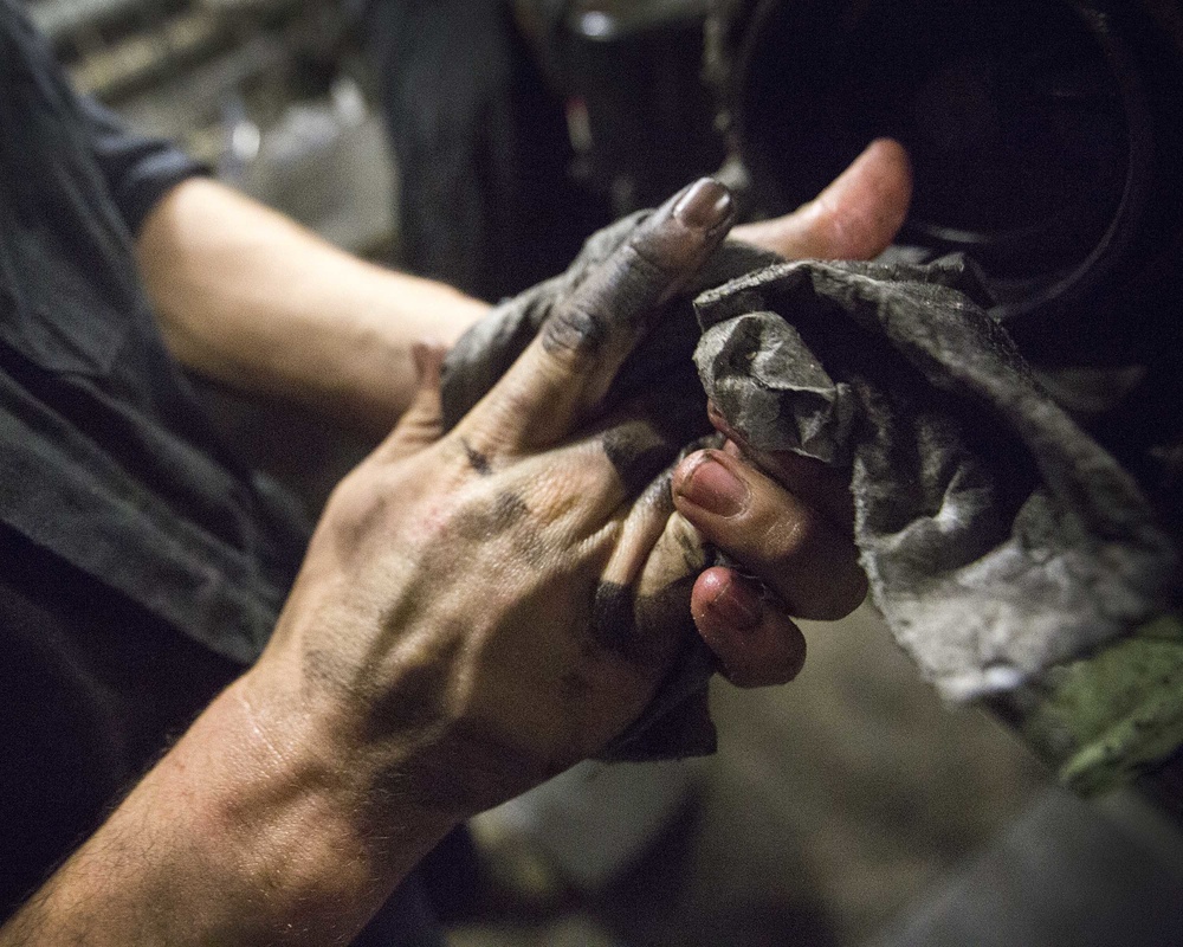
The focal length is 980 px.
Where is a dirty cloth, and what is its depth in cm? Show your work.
Position in the image: (905, 442)
Opposite edges: (580, 258), (1159, 607)
Size in the image = √((1159 − 580)² + (607 − 258)²) = 676 px
Actual size ≈ 20.0 cm
Depth = focal length × actual size / size in the image = 980 × 20.0 / 676 = 29.0 cm
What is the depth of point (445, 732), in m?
0.358
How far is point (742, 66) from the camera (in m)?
0.425
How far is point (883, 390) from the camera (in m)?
0.305
